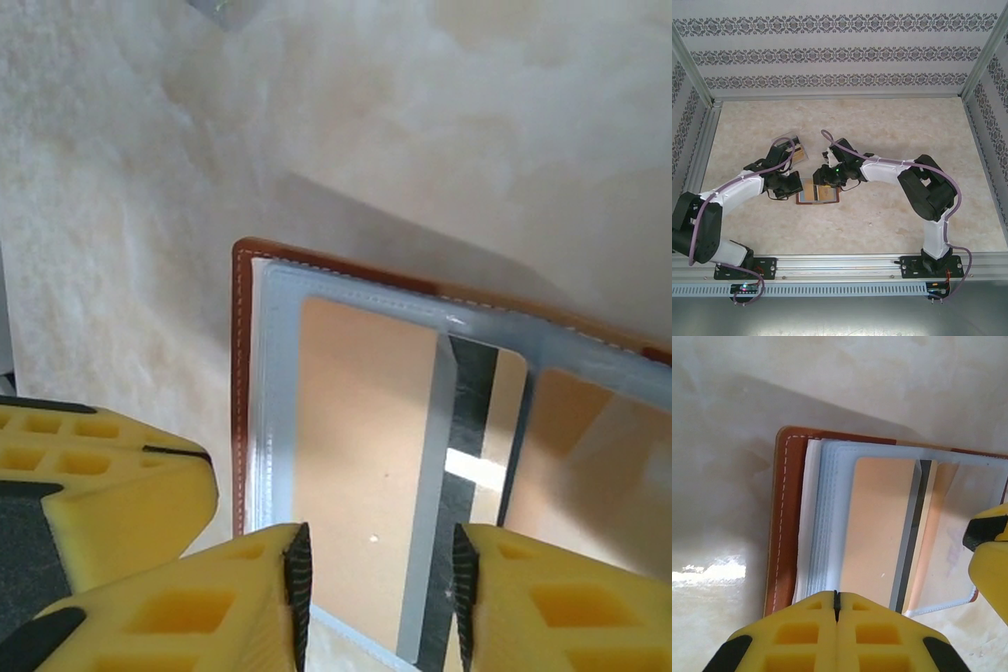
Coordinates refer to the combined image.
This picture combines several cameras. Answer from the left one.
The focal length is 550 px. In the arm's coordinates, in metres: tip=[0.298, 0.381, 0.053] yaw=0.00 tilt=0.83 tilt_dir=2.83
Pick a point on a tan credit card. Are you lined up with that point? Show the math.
Tan credit card: pixel (366, 406)
Where the gripper would land if lowered straight down: (479, 495)
Gap right in the image ≈ -0.029 m
Gap up in the image ≈ 0.013 m
Image right, in the arm's axes = (cos(yaw), sin(yaw)) = (cos(0.00), sin(0.00)) = (1.000, 0.000)
Image up, in the arm's axes = (-sin(yaw), cos(yaw)) = (0.000, 1.000)
Move = gap right × image right + gap up × image up = -0.029 × (1.000, 0.000) + 0.013 × (0.000, 1.000) = (-0.029, 0.013) m
New position = tip + move = (0.298, 0.381) + (-0.029, 0.013) = (0.269, 0.394) m
Length of the move = √((-0.029)² + 0.013²) = 0.032 m
Lined up (within 0.02 m)? 0.032 ≥ 0.02, so no
